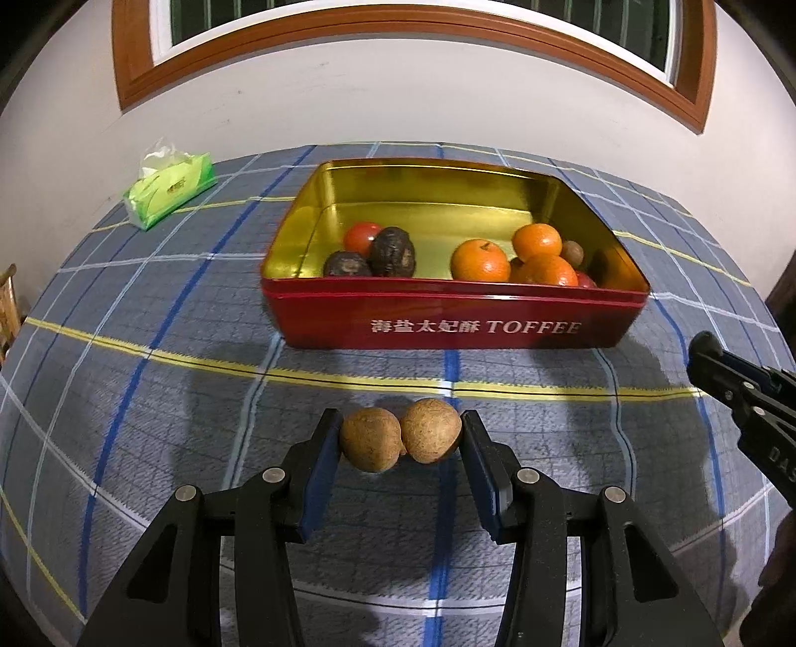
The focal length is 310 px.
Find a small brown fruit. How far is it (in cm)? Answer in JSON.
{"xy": [432, 423], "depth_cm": 10.4}
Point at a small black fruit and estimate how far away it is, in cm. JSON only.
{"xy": [391, 248], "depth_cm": 17.9}
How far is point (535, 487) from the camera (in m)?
0.069
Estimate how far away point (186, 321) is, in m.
0.186
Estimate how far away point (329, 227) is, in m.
0.256
